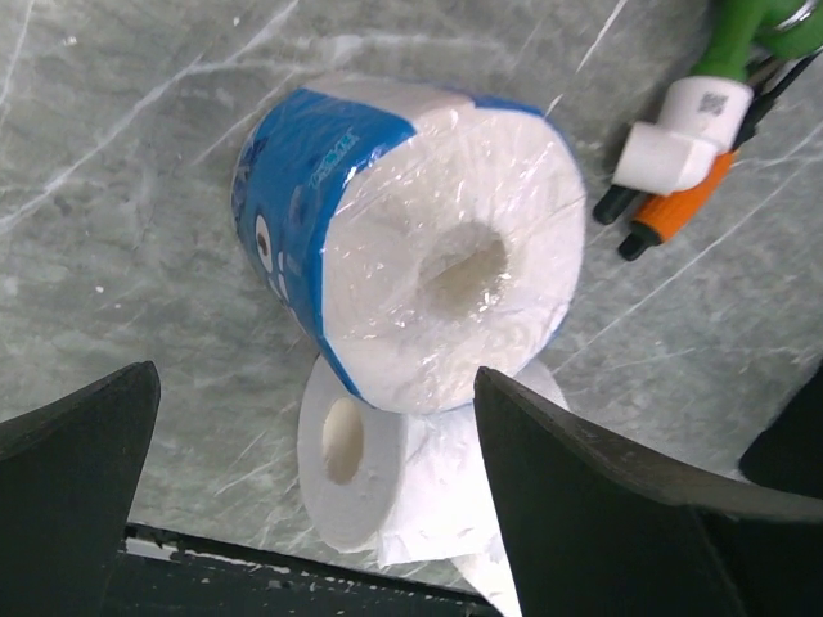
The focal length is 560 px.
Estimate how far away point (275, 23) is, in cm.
22.5
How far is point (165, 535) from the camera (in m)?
0.32
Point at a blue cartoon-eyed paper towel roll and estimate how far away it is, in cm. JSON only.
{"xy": [408, 187], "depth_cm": 16.0}
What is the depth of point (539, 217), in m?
0.18
